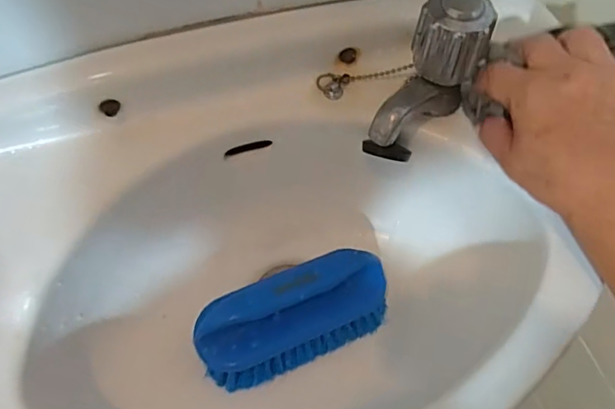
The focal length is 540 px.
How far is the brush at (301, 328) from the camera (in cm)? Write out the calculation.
Edge pixels: (199, 359), (385, 277)
Real span parallel to the image plane ≈ 14.6 cm
Span in pixels = √((385 - 199)² + (359 - 277)²) = 203 px
Depth = focal length · real span / span in pixels = 540 · 14.6 / 203 = 38.8 cm
